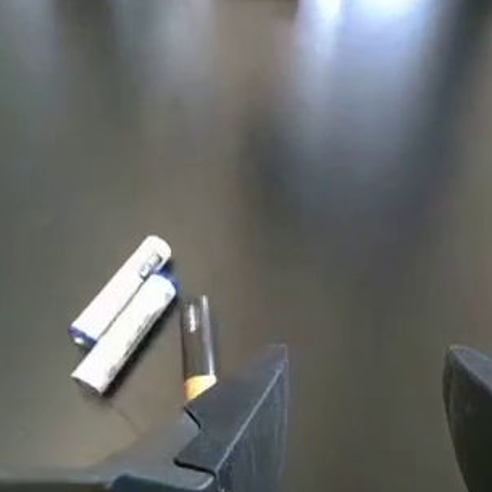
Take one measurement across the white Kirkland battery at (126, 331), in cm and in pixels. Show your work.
Real span ≈ 4.0 cm
Edges: (87, 384), (167, 277)
Span in pixels = √((167 - 87)² + (384 - 277)²) = 134 px
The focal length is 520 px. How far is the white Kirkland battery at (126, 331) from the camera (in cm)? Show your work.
Depth = focal length × real span / span in pixels = 520 × 4.0 / 134 = 15.5 cm
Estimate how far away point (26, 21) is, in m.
0.260
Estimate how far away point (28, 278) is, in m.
0.175
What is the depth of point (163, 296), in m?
0.165
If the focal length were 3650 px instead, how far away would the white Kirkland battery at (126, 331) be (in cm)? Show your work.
Depth = focal length × real span / span in pixels = 3650 × 4.0 / 134 = 109.0 cm
